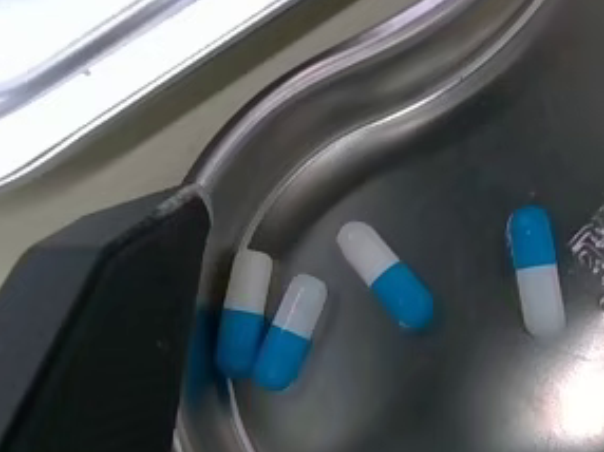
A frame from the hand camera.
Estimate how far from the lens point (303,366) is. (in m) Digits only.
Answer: 0.146
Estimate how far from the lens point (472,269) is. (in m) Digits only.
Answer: 0.146
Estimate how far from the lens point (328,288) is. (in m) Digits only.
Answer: 0.148
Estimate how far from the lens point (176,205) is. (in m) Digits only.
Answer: 0.095
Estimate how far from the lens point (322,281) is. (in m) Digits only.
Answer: 0.146
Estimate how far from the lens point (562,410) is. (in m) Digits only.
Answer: 0.139
